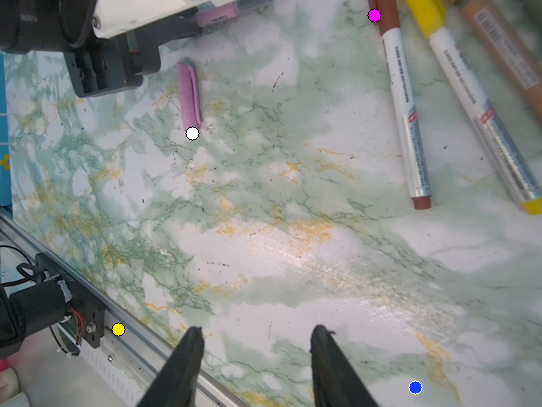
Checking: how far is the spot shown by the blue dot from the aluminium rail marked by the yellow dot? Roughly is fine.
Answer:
Approximately 35 cm
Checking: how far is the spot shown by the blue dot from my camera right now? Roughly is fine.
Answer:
Approximately 19 cm
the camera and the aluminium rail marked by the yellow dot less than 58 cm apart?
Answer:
Yes
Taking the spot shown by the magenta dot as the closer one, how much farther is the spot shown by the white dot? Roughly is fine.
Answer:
Approximately 9 cm
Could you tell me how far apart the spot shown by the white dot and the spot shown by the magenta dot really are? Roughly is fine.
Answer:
Approximately 17 cm
